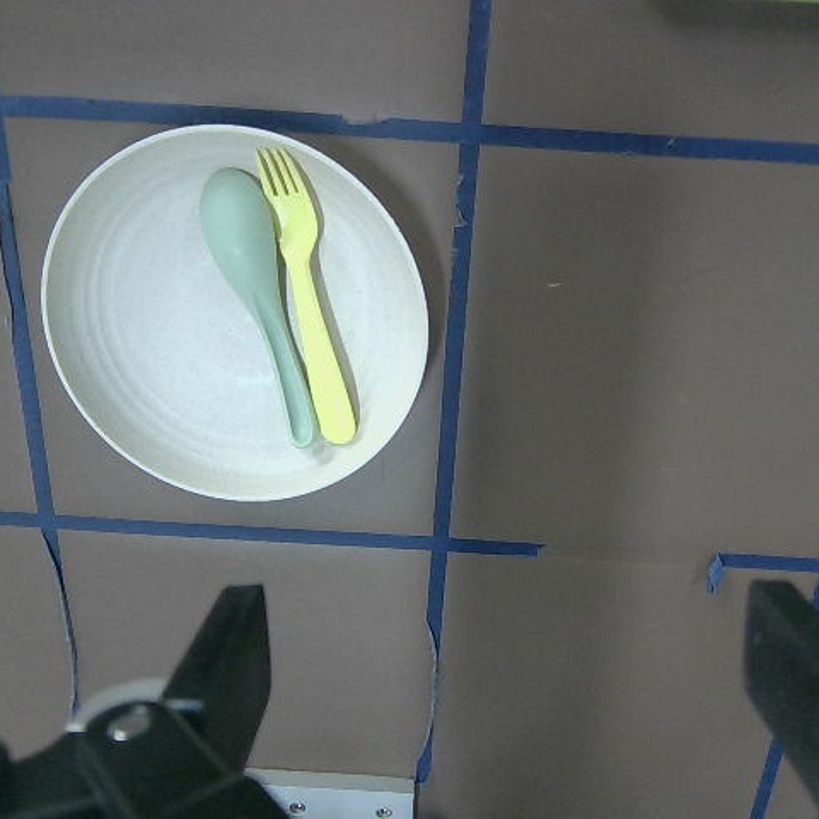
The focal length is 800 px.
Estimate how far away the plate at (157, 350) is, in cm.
40.8
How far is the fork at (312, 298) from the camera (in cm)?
41.6
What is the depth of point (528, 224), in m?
0.42
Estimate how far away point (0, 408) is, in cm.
45.8
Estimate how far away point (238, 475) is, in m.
0.45
